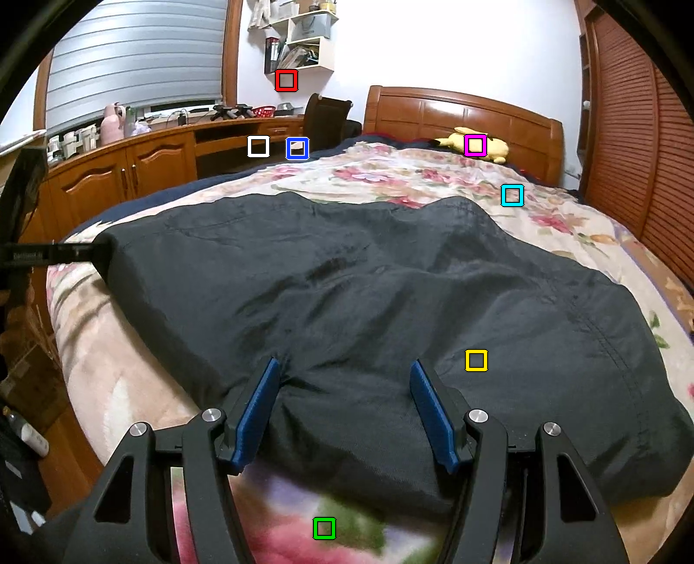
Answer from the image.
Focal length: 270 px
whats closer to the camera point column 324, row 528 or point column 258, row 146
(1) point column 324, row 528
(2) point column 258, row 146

(1)

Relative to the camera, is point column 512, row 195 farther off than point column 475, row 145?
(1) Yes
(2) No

(2)

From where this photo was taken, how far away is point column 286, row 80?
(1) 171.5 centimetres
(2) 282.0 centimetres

(1)

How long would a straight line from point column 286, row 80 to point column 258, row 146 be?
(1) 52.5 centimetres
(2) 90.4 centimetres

(2)

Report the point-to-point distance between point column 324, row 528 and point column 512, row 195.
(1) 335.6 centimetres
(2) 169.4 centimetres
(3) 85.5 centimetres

(3)

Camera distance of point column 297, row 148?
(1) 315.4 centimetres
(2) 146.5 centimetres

(2)

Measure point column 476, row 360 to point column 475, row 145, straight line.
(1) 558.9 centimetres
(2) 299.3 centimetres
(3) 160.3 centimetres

(3)

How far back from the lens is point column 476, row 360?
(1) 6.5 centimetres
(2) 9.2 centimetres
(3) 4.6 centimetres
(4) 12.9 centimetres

(4)

